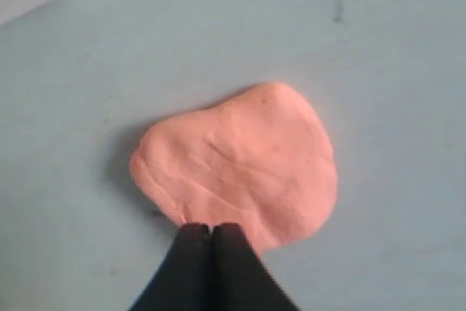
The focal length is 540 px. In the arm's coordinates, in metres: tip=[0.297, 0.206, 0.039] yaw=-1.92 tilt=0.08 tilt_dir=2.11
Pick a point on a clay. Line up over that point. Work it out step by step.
Clay: at (248, 162)
Where the gripper would land: (219, 153)
Offset right in the picture ≈ 0.009 m
Offset up in the picture ≈ -0.002 m
Picture right, in the arm's axes = (cos(yaw), sin(yaw)) = (cos(-1.92), sin(-1.92)) = (-0.342, -0.940)
Picture up, in the arm's axes = (-sin(yaw), cos(yaw)) = (0.940, -0.342)
Move = offset right · picture right + offset up · picture up = 0.009 · (-0.342, -0.940) + (-0.002) · (0.940, -0.342) = (-0.005, -0.008) m
Goal = tip + move = (0.297, 0.206) + (-0.005, -0.008) = (0.292, 0.198) m
Distance to move = √((-0.005)² + (-0.008)²) = 0.009 m
Lined up to begin with (within 0.02 m)? 0.009 < 0.02, so yes
